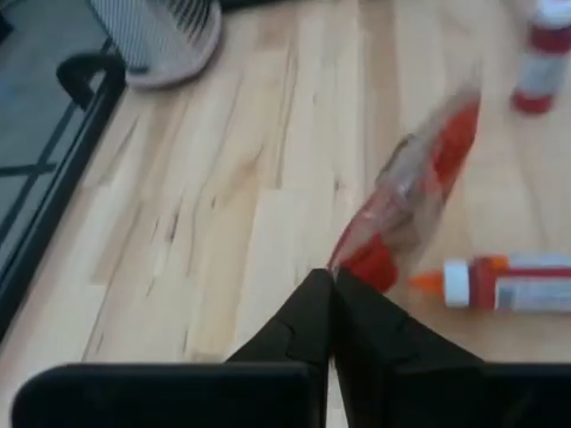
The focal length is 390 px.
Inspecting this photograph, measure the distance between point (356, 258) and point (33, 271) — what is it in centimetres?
38.7

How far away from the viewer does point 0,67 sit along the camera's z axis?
9.965 feet

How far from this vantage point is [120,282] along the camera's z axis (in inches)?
13.75

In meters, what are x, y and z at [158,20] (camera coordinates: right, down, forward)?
(-0.142, -0.217, 0.437)

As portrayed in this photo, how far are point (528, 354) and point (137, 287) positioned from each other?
301 mm

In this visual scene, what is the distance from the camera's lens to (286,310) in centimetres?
7.7

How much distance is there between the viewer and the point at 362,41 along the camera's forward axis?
1.432 ft

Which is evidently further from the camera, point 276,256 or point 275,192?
point 275,192

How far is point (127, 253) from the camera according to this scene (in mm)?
366

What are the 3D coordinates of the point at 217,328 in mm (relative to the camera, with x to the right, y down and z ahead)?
(-52, 88, 297)

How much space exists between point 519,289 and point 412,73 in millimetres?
248

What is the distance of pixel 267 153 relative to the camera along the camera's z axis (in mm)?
383

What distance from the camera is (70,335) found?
1.095 ft

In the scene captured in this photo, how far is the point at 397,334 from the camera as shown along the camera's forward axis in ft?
0.22

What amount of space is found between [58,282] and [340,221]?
274 millimetres

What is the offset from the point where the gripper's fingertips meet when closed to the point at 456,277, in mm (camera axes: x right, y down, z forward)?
(93, 19, 127)

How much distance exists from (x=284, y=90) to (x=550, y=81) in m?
0.25

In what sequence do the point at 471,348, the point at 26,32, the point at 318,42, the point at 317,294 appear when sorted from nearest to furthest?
1. the point at 317,294
2. the point at 471,348
3. the point at 318,42
4. the point at 26,32

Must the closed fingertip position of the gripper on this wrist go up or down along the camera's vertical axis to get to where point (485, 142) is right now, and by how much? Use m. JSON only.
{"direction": "up", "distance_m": 0.080}

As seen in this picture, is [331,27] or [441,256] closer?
[441,256]

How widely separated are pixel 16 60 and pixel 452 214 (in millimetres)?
3710

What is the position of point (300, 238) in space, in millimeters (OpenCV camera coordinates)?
(13, 20, 319)

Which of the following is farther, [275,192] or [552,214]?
[275,192]

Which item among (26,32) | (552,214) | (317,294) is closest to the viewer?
(317,294)

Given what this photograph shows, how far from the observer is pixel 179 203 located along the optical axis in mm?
381

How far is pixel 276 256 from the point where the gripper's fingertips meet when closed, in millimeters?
209

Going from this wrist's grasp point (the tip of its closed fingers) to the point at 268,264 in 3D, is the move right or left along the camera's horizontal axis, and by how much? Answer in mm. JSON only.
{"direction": "left", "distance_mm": 27}
